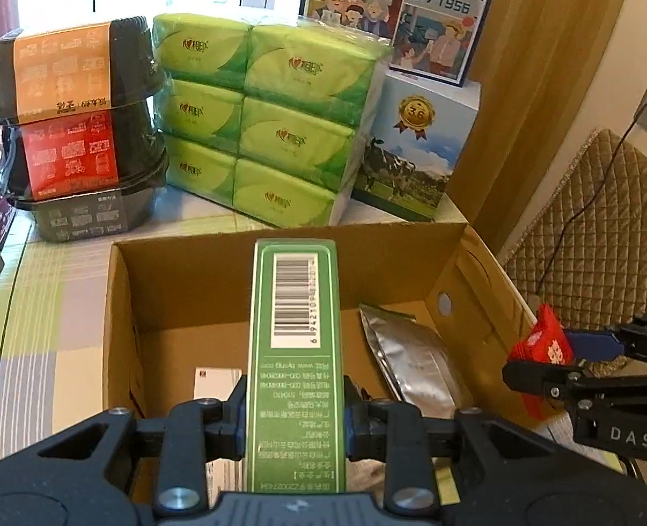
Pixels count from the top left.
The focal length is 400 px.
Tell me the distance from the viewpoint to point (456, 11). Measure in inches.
15.9 inches
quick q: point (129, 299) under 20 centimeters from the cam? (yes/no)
no
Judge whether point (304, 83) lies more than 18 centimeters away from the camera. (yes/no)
yes
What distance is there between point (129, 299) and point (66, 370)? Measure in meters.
0.125 meters
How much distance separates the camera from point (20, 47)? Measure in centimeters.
25.7 centimeters
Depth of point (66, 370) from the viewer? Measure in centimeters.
32.6 centimeters
